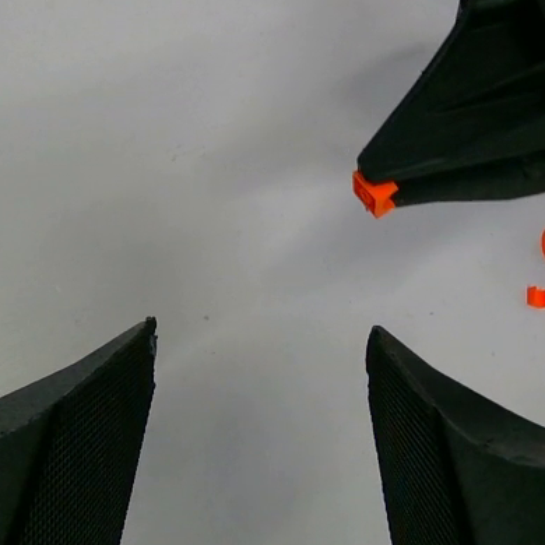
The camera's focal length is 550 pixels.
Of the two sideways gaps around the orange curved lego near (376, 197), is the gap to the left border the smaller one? no
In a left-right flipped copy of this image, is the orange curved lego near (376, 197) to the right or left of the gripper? left
